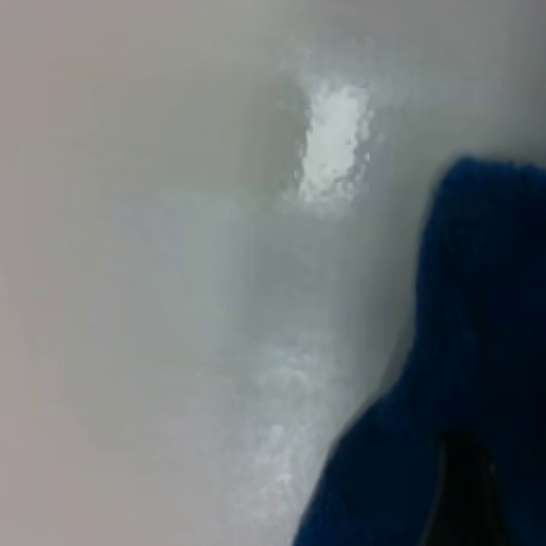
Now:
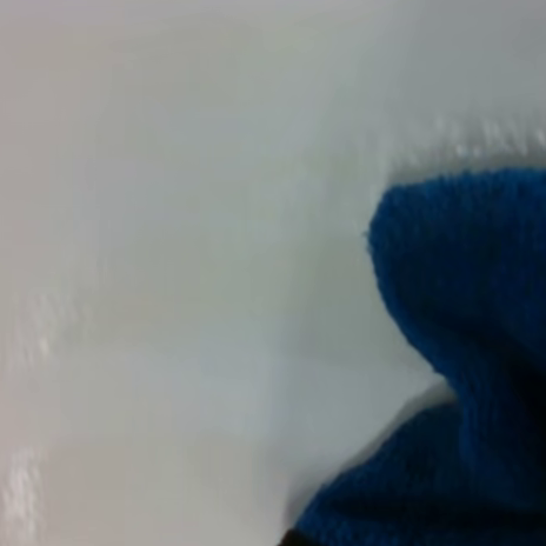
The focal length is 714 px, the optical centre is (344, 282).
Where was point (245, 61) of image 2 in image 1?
out of view
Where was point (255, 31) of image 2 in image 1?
out of view
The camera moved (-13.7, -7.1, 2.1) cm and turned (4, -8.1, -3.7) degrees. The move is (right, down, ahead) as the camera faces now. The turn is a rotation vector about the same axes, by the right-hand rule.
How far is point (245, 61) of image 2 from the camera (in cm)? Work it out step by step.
Match in image 1: out of view, so can't triangulate
Estimated depth ≈ 11.6 cm
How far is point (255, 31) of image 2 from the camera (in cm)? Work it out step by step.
Match in image 1: out of view, so can't triangulate
Estimated depth ≈ 11.5 cm
